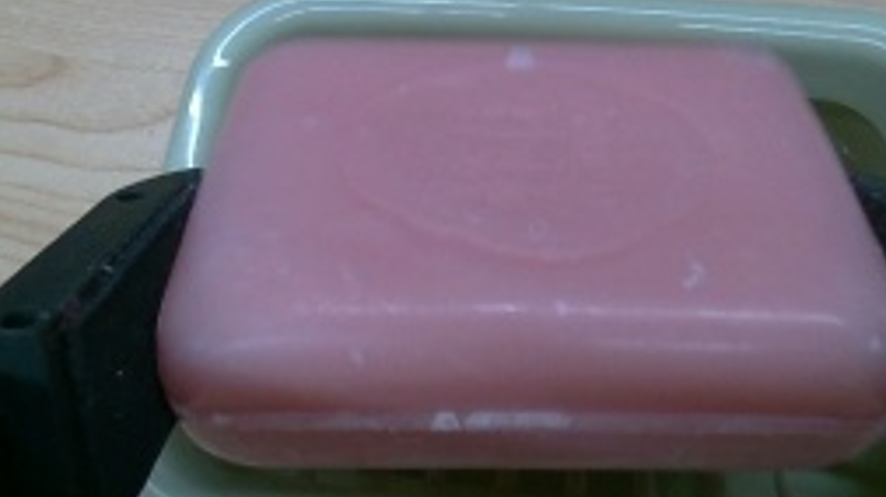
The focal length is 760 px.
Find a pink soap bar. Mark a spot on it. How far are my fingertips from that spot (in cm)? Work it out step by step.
Where the fingertips would meet: at (517, 229), depth: about 11.2 cm
Pink soap bar: at (534, 264), depth: about 7.6 cm
Forward = object depth - fingertip depth = 7.6 - 11.2 = -3.6 cm
Right of the fingertips: about -0.1 cm
Down from the fingertips: about 0.1 cm
Straight-line distance = sqrt(forward^2 + right^2 + down^2) = sqrt((-3.6)^2 + (-0.1)^2 + 0.1^2) = 3.6 cm
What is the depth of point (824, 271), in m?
0.075
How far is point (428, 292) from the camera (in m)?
0.074
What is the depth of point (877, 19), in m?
0.116
